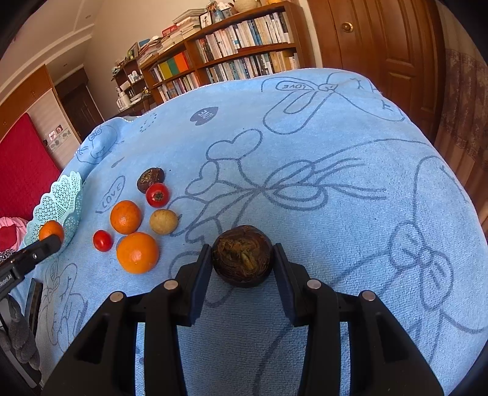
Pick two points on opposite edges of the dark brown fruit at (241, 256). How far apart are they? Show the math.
True size: about 4.0 cm
Endpoints: (241, 225), (241, 287)
Size in pixels = 287 - 225 = 62 px
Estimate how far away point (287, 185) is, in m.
0.171
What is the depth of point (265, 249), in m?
0.111
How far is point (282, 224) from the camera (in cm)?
14.5
